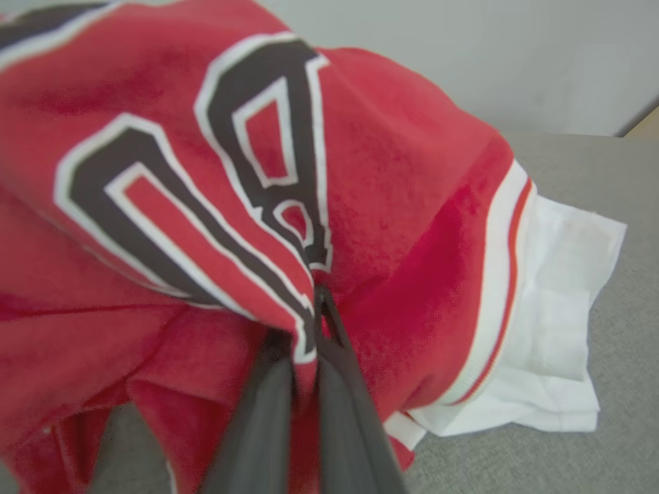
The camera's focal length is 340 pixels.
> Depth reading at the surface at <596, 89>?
594 mm
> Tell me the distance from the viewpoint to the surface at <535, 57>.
512 mm
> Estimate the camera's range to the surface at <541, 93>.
571 mm
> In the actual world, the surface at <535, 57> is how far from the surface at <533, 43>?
24 mm
